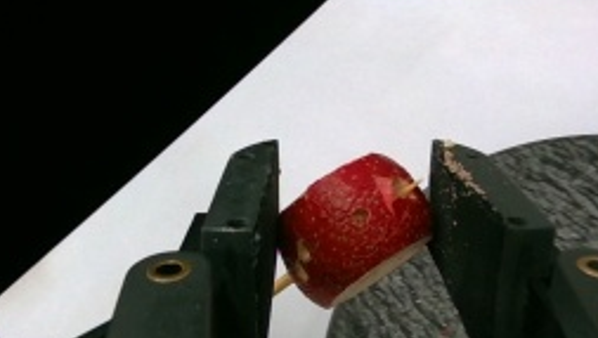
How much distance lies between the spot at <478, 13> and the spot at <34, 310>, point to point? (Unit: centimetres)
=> ~43.6 centimetres
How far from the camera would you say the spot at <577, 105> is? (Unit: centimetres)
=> About 28.8 centimetres from the camera.
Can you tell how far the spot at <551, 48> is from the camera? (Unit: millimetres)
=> 328 millimetres or so.
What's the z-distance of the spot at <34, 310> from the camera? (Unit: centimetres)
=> I'd say 43.9 centimetres.
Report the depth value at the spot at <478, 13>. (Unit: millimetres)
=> Estimated at 397 millimetres.
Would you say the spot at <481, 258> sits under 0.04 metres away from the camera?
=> no
